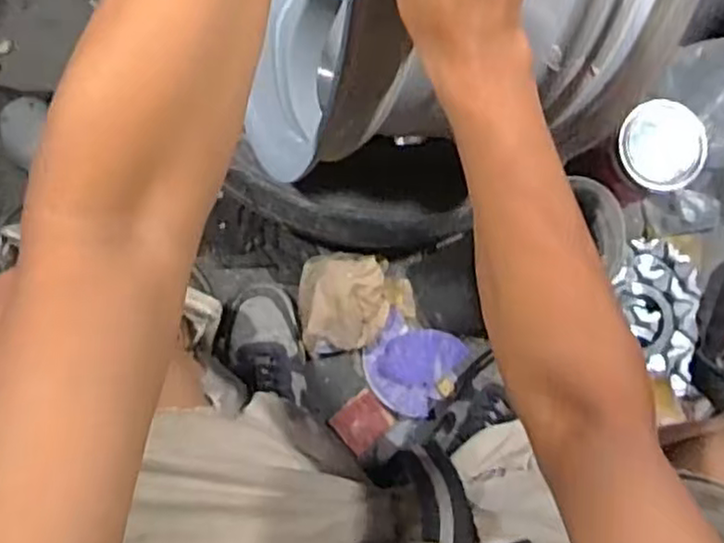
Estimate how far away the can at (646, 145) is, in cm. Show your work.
Opposite edges: (566, 172), (705, 127)
Actual span ≈ 17.6 cm
Span in pixels = √((705 − 566)² + (172 − 127)²) = 146 px
Focal length ≈ 690 px
Depth = focal length × actual span ÷ span in pixels = 690 × 17.6 ÷ 146 = 83.2 cm
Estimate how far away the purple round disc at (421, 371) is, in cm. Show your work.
Opposite edges: (443, 331), (392, 412)
Actual span ≈ 11.9 cm
Span in pixels = √((443 − 392)² + (412 − 331)²) = 96 px
Depth = focal length × actual span ÷ span in pixels = 690 × 11.9 ÷ 96 = 85.5 cm
